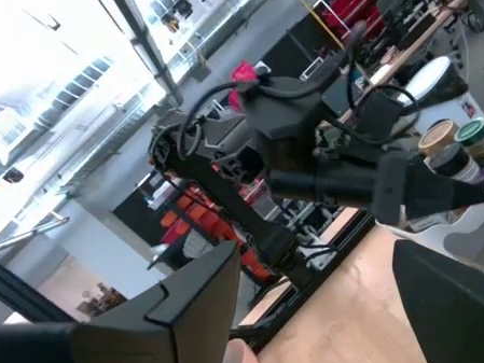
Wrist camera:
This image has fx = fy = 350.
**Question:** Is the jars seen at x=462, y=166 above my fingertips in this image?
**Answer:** yes

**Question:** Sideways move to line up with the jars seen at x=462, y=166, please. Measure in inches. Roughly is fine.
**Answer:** 9 inches right

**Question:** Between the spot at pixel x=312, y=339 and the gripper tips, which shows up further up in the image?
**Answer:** the gripper tips

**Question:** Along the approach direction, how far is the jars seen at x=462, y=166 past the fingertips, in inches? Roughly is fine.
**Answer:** 13 inches

